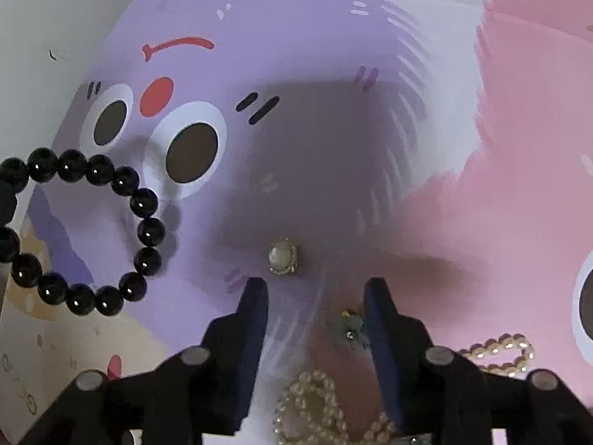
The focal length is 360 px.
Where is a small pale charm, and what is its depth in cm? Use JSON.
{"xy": [283, 255], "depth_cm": 17.3}
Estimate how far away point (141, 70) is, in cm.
25.8
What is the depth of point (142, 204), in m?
0.169
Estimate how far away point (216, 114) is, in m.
0.215
